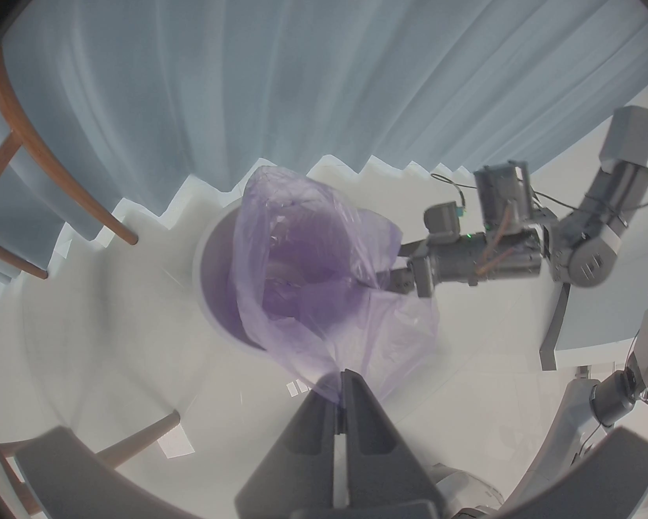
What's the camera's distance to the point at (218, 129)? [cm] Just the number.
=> 31.5
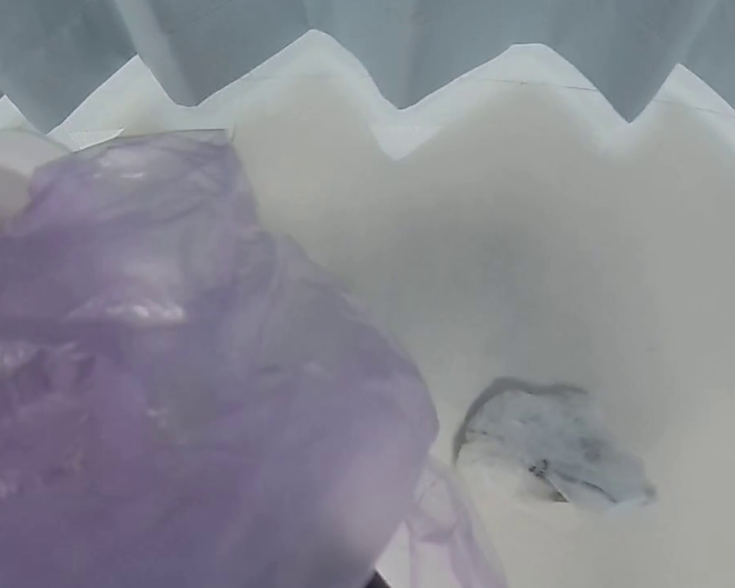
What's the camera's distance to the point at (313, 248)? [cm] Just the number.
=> 33.9
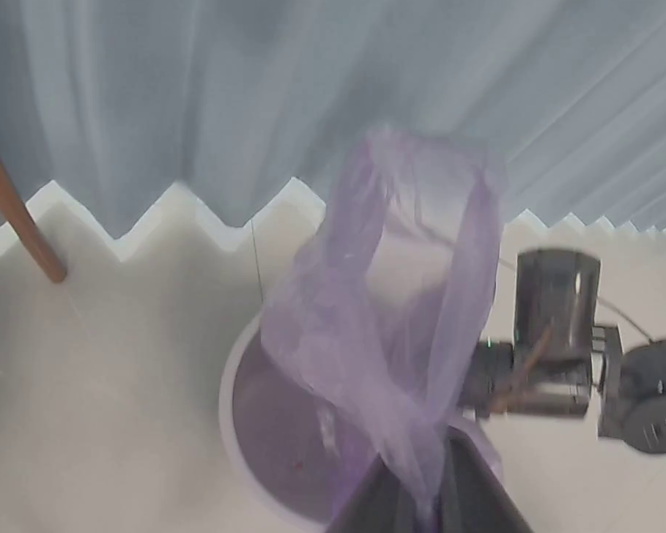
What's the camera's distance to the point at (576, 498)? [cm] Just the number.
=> 58.7
